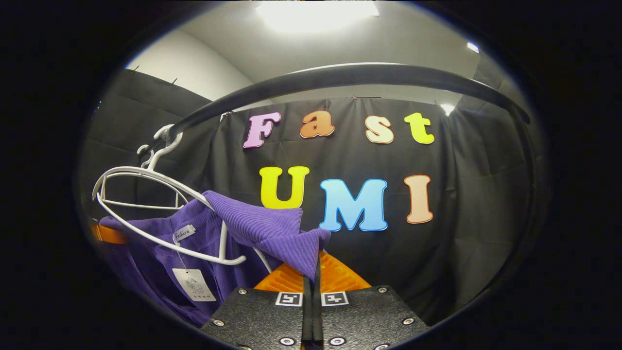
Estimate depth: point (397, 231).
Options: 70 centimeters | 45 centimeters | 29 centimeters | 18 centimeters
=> 70 centimeters
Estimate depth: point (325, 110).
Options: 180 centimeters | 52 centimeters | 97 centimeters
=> 97 centimeters
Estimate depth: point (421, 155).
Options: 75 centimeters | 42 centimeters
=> 75 centimeters
